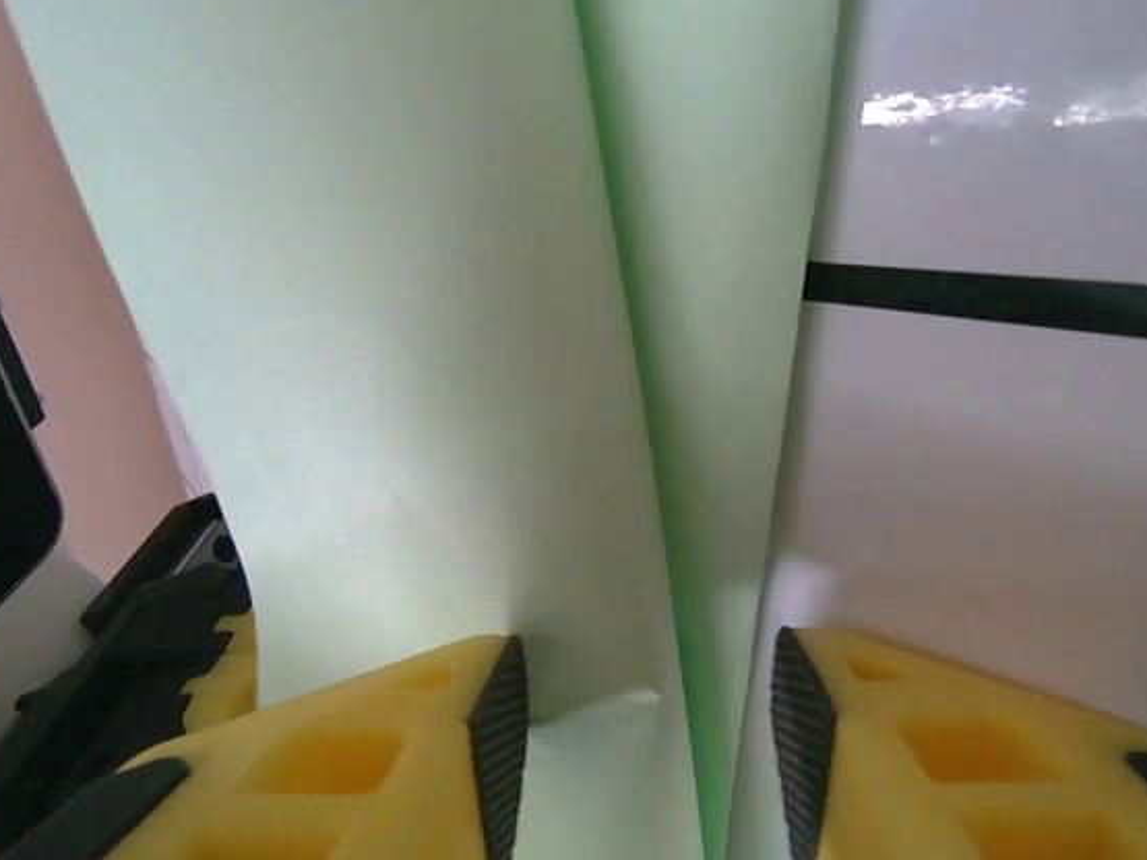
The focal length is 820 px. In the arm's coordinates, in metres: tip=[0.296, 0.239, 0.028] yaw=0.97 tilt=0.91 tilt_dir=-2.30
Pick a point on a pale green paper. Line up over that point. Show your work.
Pale green paper: at (313, 79)
Where the gripper would land: (746, 619)
Offset right in the picture ≈ -0.030 m
Offset up in the picture ≈ 0.065 m
Picture right, in the arm's axes = (cos(yaw), sin(yaw)) = (cos(0.97), sin(0.97)) = (0.565, 0.825)
Picture up, in the arm's axes = (-sin(yaw), cos(yaw)) = (-0.825, 0.565)
Move = offset right × picture right + offset up × picture up = -0.030 × (0.565, 0.825) + 0.065 × (-0.825, 0.565) = (-0.071, 0.012) m
New position = tip + move = (0.296, 0.239) + (-0.071, 0.012) = (0.225, 0.251) m
Distance to move = √((-0.071)² + 0.012²) = 0.072 m
Already lined up (within 0.02 m)? 0.072 ≥ 0.02, so no
